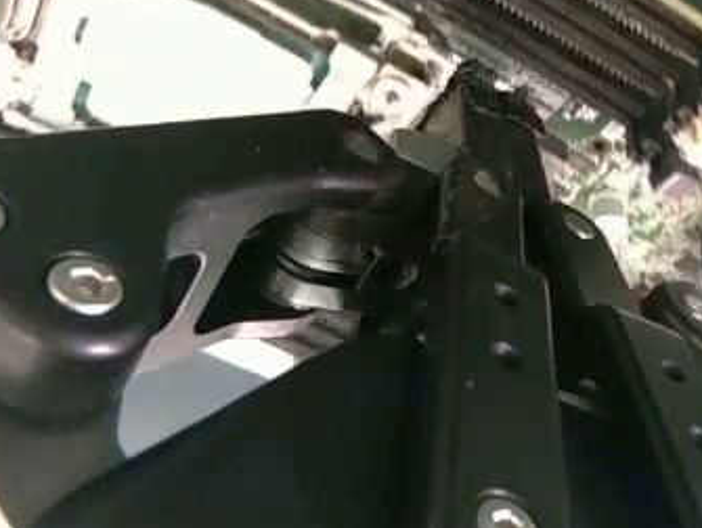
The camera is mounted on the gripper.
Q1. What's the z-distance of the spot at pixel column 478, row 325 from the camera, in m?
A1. ~0.084 m

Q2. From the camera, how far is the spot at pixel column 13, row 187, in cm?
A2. ~7.7 cm

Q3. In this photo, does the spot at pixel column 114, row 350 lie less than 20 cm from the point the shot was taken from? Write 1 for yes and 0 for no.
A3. 1

